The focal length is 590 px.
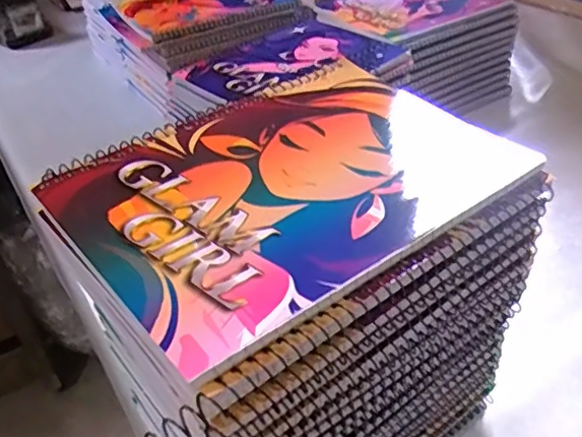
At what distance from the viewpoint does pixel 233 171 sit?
284 millimetres

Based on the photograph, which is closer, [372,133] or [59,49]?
[372,133]

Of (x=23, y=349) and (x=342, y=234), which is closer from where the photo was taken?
(x=342, y=234)

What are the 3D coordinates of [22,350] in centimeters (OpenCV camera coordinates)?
(-59.8, 29.4, 135.6)

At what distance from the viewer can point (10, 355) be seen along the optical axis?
134.7 centimetres

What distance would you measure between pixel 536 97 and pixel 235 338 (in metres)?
0.662

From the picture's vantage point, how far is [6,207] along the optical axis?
1.279m

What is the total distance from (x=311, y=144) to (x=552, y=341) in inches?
10.96

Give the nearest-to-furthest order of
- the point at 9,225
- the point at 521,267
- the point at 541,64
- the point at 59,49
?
the point at 521,267 → the point at 541,64 → the point at 59,49 → the point at 9,225

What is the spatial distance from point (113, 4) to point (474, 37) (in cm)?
43.9

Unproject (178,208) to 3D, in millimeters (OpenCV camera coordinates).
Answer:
(-49, -4, 263)

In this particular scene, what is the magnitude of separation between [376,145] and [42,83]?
809mm

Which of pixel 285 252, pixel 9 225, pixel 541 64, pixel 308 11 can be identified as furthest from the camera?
pixel 9 225

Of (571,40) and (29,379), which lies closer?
(571,40)

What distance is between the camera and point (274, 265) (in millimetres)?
230

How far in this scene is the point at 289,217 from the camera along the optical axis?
25.4cm

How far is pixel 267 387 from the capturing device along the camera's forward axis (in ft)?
0.681

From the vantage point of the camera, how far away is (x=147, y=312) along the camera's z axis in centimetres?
21.2

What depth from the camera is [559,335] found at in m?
0.455

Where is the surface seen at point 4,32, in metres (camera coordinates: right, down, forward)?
(-0.428, -0.280, 0.911)

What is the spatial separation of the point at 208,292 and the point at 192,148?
0.105 metres

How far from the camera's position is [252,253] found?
0.236 m

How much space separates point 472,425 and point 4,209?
1.149 m
